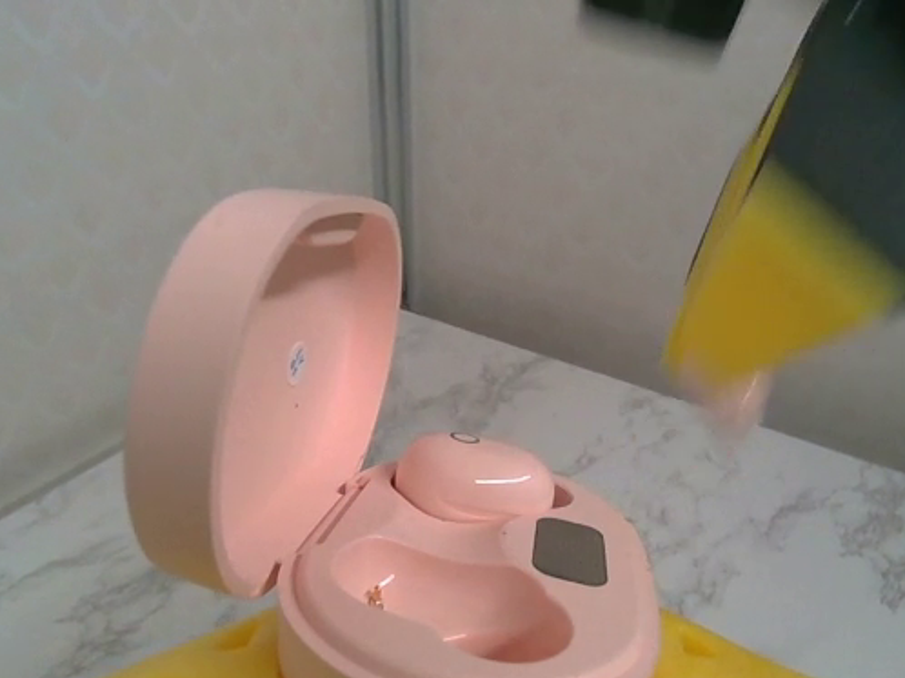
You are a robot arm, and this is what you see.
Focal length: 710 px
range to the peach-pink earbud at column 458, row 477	8.5 cm
